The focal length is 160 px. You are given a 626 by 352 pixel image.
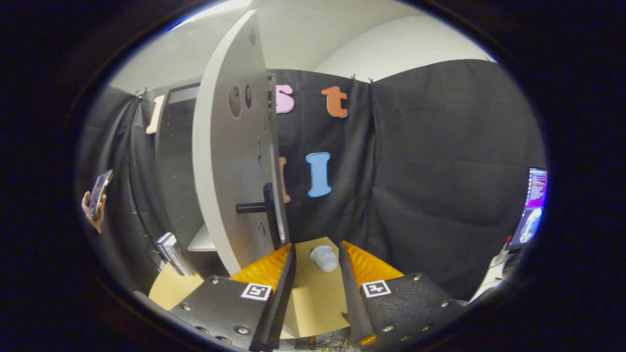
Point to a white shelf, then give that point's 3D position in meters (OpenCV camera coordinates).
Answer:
[202, 242], at (-0.401, 0.240, 0.416)

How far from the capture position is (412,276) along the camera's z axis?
0.227 feet

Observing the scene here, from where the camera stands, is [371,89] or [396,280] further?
[371,89]

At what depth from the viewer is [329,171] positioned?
0.974 m

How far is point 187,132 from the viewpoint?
1.692ft

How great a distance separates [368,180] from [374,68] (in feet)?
3.199

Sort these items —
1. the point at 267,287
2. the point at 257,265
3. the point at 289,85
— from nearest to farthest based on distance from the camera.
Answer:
the point at 267,287, the point at 257,265, the point at 289,85

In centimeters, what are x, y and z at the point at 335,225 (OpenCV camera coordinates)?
(12.4, 33.4, 105.2)

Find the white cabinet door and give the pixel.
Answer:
(225, 162)

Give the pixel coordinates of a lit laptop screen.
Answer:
(533, 205)

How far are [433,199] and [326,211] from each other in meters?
0.642

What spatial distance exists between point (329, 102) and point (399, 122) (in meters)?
0.437

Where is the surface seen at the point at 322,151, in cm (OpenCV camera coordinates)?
(2.9, -21.0, 92.5)

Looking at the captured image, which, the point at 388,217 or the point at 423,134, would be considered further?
the point at 388,217

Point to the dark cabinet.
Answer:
[174,162]

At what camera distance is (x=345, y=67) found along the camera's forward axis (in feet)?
3.590

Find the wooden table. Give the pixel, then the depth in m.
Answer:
(318, 293), 0.499 m

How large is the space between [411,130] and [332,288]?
94.9 centimetres

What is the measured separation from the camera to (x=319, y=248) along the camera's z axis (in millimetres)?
794

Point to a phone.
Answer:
(98, 195)

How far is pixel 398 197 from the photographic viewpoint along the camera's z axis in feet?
2.736

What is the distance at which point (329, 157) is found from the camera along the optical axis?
3.116ft

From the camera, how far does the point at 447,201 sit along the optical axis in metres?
0.555
